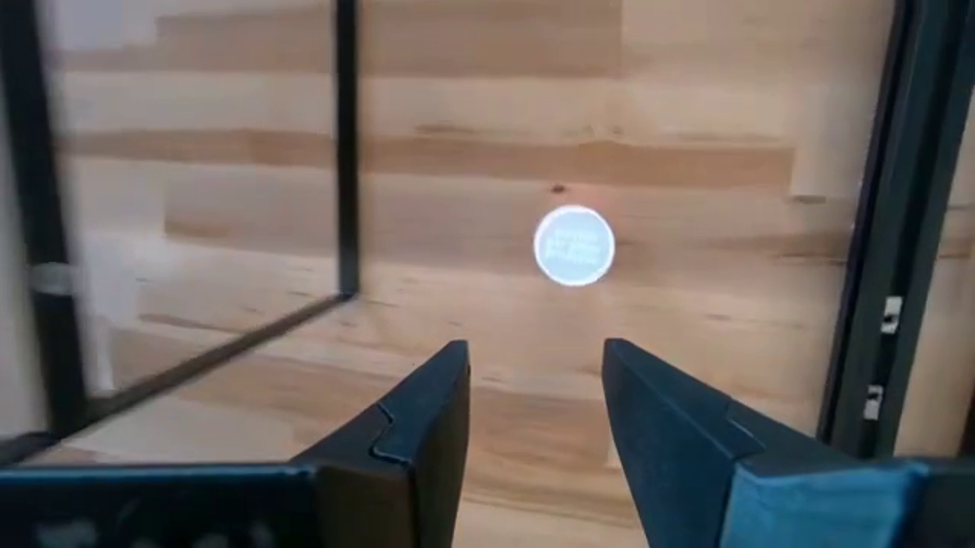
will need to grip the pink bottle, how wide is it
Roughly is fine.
1 in.
